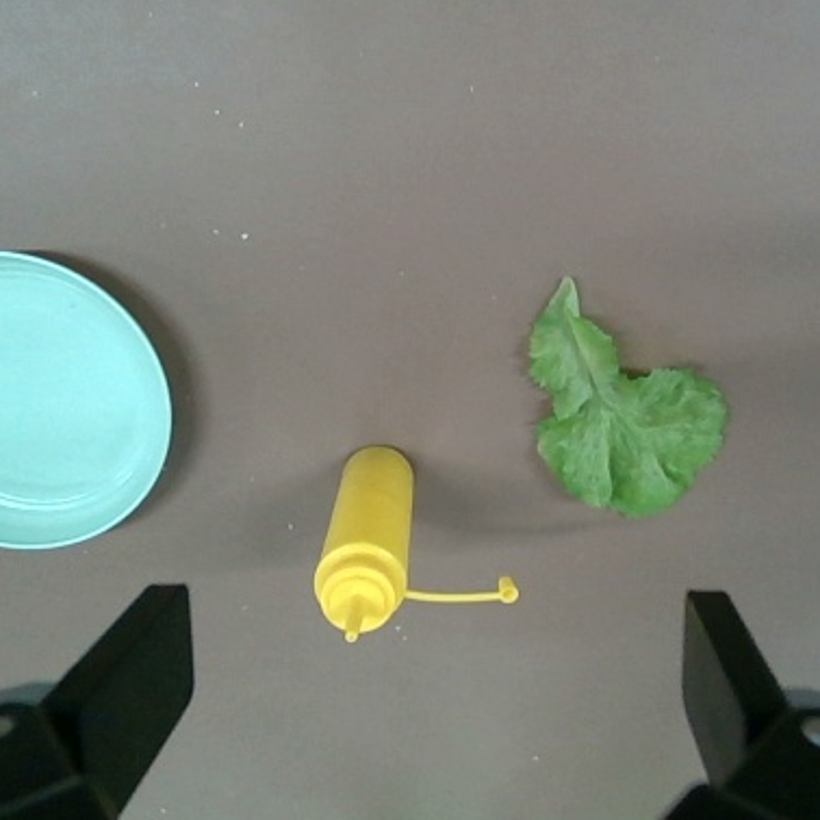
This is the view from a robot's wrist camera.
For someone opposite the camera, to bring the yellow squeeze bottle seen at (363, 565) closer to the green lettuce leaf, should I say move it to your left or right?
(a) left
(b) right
a
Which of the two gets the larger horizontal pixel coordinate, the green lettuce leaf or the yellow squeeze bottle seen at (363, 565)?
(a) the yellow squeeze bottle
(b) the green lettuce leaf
b
